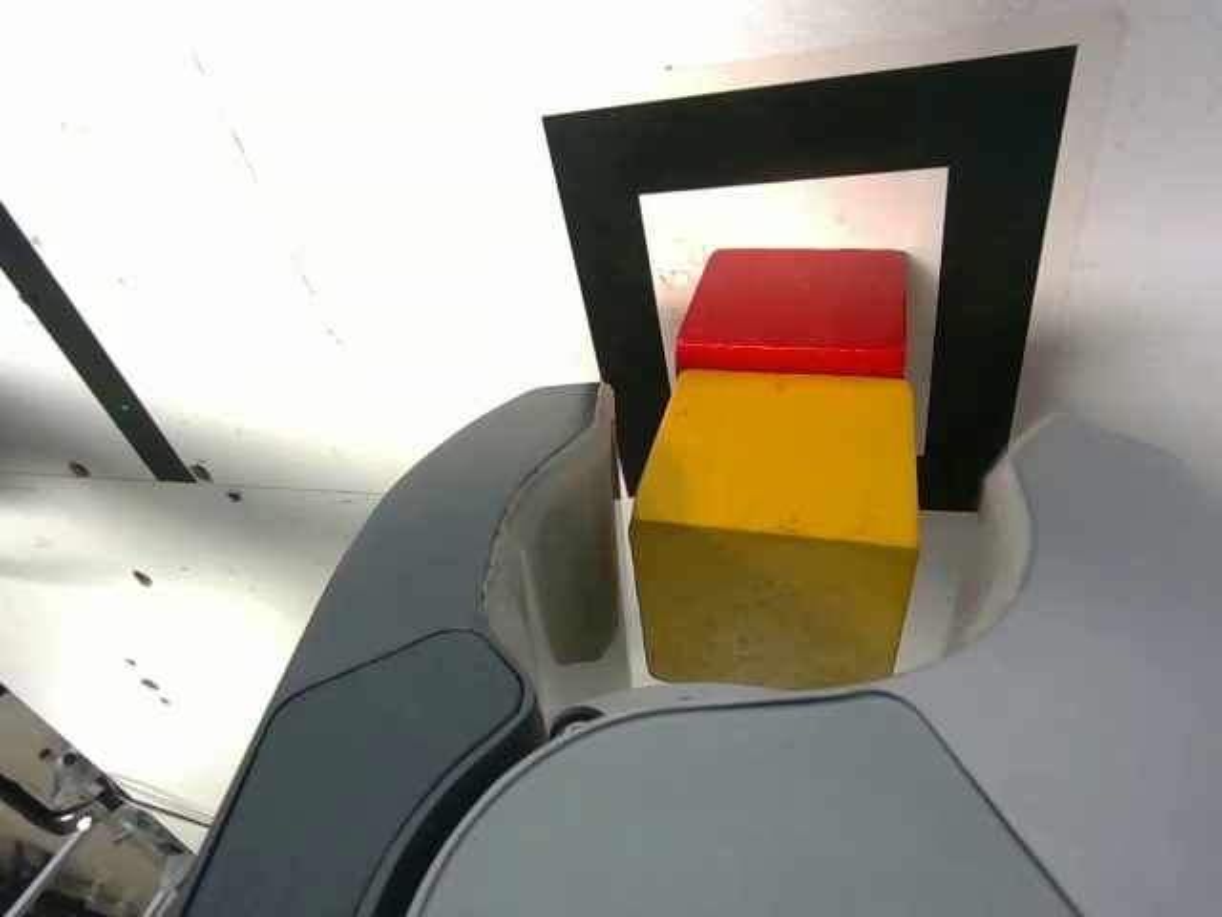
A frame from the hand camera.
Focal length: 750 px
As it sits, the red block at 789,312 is 4 centimetres tall.
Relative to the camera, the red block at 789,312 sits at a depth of 14 centimetres.
